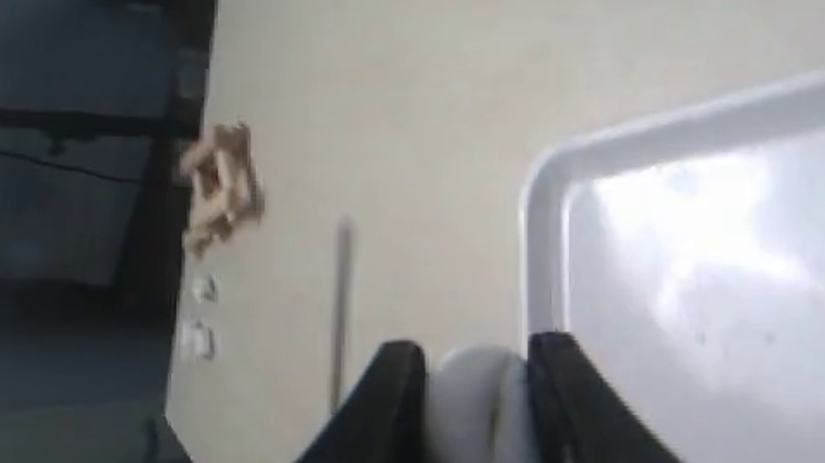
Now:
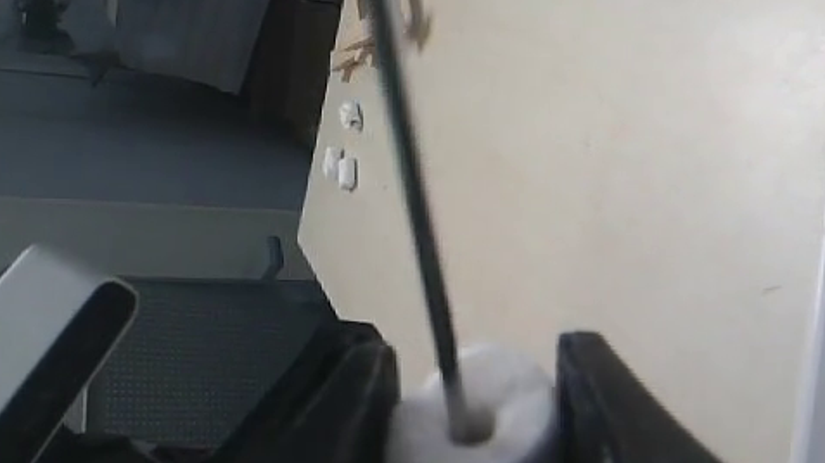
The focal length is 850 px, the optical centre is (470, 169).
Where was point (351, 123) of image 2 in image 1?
[205, 296]
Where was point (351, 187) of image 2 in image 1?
[209, 354]
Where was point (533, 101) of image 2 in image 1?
[344, 254]
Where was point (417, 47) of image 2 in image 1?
[257, 221]
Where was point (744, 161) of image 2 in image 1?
[478, 277]
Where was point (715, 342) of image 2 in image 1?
hidden
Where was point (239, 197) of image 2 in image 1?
[116, 393]
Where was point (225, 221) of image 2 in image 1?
[102, 420]
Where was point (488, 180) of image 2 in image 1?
[317, 327]
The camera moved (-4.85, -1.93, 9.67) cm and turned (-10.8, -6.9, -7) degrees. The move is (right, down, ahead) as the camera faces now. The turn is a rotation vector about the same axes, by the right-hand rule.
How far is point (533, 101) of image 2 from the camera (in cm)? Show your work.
Match in image 1: (344, 254)
Lens distortion: small
Corrected for the turn = (344, 254) rotated by (10.8, 6.9, 7) degrees = (448, 84)
Parallax in x = 448 - 533 = -85 px
Pixels from centre = 448 - 470 = -22 px
Depth = (focal length × move right - pixels from centre × move ahead) / parallax = (850 × (-4.85) - (-22) × 9.67) / (-85) = (-4122.5 - (-212.74)) / (-85) = -3909.76 / (-85) = 46.0 cm
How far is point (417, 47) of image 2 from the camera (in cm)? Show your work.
Match in image 1: (257, 221)
Lens distortion: small
Corrected for the turn = (257, 221) rotated by (10.8, 6.9, 7) degrees = (367, 41)
Parallax in x = 367 - 417 = -50 px
Pixels from centre = 367 - 470 = -103 px
Depth = (focal length × move right - pixels from centre × move ahead) / parallax = (850 × (-4.85) - (-103) × 9.67) / (-50) = (-4122.5 - (-996.01)) / (-50) = -3126.49 / (-50) = 62.5 cm
